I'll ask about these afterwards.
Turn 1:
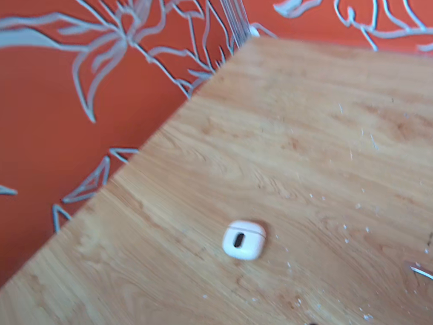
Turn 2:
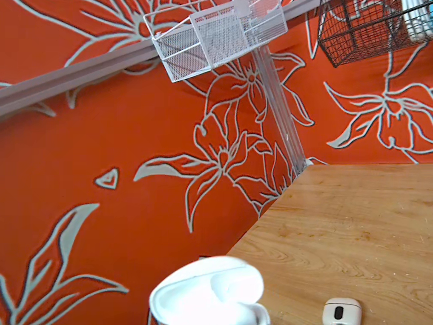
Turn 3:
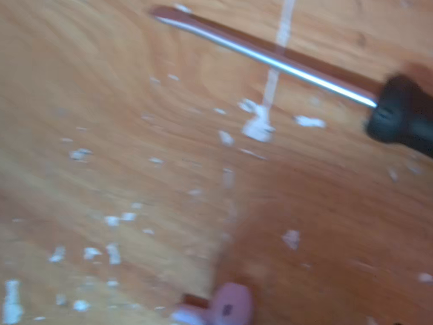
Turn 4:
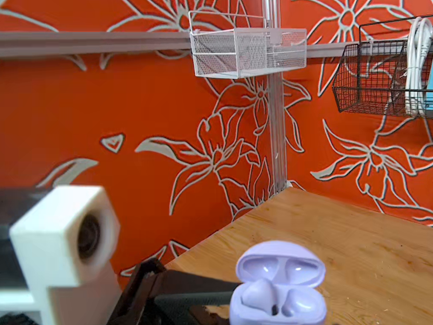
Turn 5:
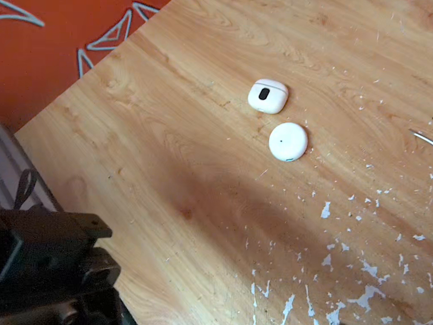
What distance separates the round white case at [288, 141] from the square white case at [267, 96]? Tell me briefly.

Around 73 mm.

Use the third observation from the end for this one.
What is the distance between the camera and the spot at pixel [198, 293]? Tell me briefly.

About 121 mm from the camera.

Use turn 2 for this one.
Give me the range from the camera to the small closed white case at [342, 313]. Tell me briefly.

It's about 353 mm away.

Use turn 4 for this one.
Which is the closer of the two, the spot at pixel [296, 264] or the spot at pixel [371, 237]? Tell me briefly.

Pretty sure it's the spot at pixel [296, 264].

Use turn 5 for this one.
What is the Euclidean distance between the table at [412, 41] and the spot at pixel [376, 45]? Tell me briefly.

About 51 mm apart.

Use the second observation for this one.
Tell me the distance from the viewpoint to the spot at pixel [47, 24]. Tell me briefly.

That's 544 mm.

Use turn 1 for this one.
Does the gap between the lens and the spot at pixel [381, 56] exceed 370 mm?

Yes

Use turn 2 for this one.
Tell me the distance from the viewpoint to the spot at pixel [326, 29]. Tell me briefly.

Somewhere near 636 mm.

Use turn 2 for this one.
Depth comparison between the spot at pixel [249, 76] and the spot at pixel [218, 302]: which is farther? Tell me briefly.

It's the spot at pixel [249, 76].

